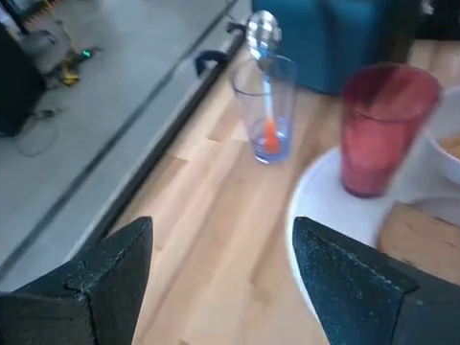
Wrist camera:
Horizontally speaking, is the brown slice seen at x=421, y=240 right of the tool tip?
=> Yes
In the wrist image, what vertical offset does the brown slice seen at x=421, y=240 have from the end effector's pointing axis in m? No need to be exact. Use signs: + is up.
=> -0.13
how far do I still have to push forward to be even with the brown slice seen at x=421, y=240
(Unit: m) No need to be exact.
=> 0.21
